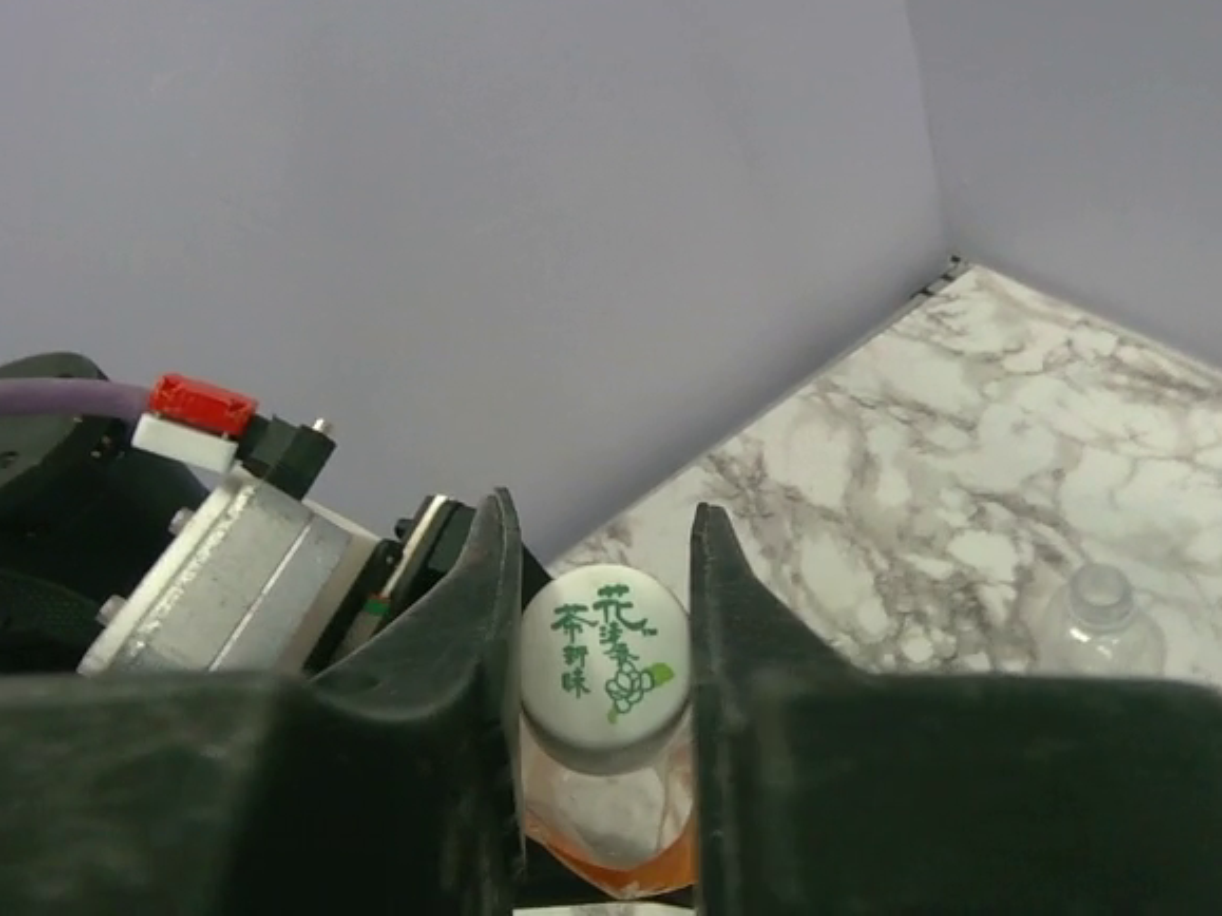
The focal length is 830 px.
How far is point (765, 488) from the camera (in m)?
0.783
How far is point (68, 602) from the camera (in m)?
0.201
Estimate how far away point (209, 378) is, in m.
0.601
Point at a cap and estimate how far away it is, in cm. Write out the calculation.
Location: (602, 630)
Edge pixels: (604, 564), (604, 771)
Apparent size = 771 - 564 = 207 px
Real size ~ 3.1 cm
Distance = focal length * real size / apparent size = 830 * 3.1 / 207 = 12.4 cm
